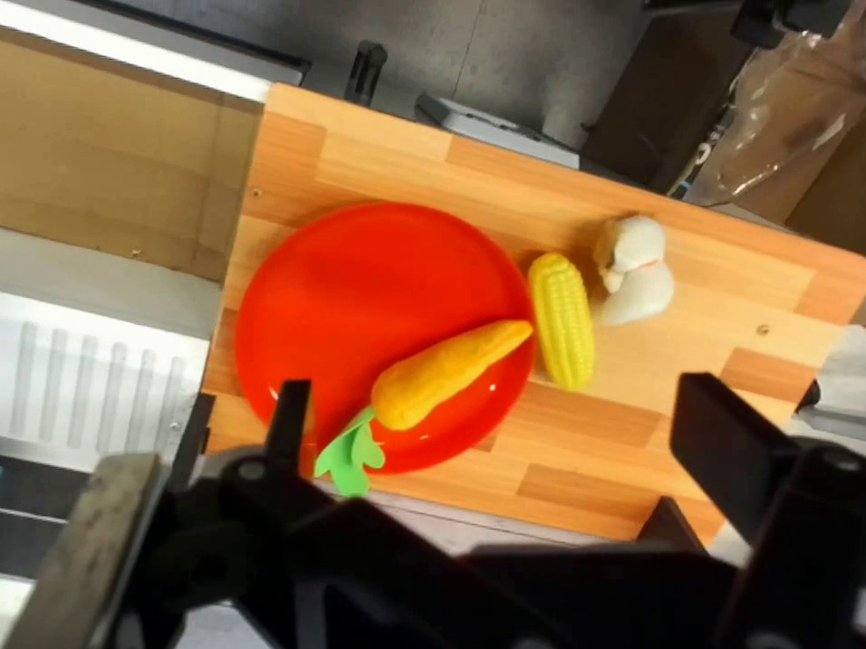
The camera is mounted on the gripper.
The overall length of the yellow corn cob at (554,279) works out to 4in.
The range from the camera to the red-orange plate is 16in.
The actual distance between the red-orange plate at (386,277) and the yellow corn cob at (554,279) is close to 4in.
